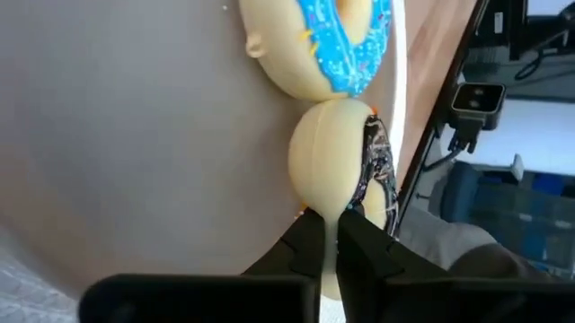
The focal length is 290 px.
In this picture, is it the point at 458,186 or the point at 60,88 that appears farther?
the point at 458,186

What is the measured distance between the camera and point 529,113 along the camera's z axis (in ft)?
6.857

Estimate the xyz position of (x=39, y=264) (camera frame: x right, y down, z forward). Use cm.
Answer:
(-6.7, 2.7, 7.7)

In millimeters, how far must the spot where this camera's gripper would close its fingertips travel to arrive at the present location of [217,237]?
43

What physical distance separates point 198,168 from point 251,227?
0.136ft

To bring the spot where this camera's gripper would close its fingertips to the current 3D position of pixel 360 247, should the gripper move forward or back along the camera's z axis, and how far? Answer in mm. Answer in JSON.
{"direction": "back", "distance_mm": 39}

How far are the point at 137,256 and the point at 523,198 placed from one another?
10.199 ft

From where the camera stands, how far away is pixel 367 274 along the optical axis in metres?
0.058

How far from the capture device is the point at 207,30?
0.107 metres

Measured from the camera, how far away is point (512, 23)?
613 mm

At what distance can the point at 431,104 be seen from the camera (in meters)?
0.321

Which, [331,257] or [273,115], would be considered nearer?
[331,257]

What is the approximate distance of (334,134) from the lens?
9.8 centimetres

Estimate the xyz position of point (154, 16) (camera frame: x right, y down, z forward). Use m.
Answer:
(-0.043, -0.047, 0.092)

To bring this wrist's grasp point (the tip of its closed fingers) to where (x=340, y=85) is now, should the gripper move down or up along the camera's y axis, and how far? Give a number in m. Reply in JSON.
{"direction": "up", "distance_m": 0.050}

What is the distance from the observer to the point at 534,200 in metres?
2.409

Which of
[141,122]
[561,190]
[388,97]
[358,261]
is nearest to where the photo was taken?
[358,261]

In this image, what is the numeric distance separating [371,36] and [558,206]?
311.4 centimetres

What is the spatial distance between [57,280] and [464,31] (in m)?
0.479

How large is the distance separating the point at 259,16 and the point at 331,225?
74 millimetres

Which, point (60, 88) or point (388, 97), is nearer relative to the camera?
point (60, 88)

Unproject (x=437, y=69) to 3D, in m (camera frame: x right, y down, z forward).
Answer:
(0.161, -0.105, 0.316)

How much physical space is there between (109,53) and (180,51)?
0.075 ft

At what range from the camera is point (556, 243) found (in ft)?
7.623

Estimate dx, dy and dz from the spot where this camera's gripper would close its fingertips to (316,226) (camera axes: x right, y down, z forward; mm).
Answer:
(-3, -1, -27)

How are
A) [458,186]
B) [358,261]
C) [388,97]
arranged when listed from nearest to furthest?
[358,261] < [388,97] < [458,186]

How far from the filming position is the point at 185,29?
0.100 metres
